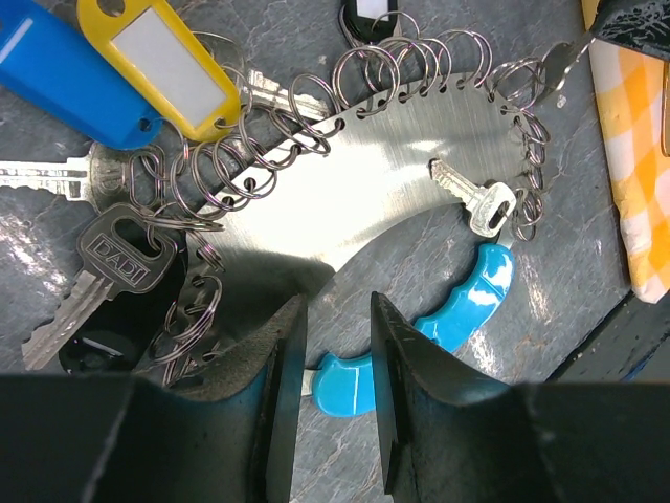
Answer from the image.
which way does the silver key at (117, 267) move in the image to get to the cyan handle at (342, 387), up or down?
down
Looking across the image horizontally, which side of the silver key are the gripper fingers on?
right
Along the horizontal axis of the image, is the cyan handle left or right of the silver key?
right
